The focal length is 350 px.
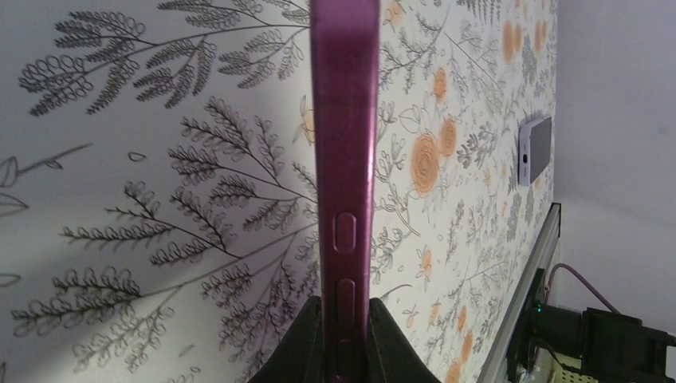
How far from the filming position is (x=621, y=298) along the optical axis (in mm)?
732

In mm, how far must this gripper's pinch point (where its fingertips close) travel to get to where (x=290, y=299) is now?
50

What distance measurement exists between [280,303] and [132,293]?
0.184 ft

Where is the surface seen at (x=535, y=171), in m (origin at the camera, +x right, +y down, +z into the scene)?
(0.251, -0.024, 0.439)

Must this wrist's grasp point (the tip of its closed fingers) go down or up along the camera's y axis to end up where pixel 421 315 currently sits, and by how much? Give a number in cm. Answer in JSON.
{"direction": "down", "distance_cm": 5.2}

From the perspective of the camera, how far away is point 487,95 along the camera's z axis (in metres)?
0.31

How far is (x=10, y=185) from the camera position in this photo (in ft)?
0.24

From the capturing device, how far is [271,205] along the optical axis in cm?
12.8

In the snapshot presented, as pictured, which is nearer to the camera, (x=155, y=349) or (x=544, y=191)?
(x=155, y=349)

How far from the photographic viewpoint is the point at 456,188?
10.58 inches

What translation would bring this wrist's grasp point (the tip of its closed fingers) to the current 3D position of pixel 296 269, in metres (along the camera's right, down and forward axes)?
(-0.019, -0.002, 0.045)

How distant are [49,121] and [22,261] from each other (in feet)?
0.10

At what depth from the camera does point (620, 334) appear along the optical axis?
0.42m

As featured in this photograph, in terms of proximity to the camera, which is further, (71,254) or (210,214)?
(210,214)

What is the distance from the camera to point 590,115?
0.62 m

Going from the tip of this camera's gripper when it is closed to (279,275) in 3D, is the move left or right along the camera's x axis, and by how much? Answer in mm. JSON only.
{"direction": "left", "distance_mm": 25}

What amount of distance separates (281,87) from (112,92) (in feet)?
0.18

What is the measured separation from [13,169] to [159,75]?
0.130 ft

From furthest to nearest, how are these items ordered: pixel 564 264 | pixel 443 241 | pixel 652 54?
pixel 564 264, pixel 652 54, pixel 443 241

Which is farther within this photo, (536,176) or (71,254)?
(536,176)

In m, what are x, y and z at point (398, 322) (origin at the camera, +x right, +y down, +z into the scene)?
(0.037, 0.082, 0.213)

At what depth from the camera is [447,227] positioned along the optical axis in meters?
0.26

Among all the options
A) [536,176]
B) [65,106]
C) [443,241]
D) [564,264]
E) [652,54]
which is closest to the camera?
[65,106]

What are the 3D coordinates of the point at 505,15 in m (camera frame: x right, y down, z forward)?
(0.163, -0.171, 0.334)

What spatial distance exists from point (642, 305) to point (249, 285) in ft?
3.00

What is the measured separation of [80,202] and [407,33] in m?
0.18

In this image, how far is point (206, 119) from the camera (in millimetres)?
105
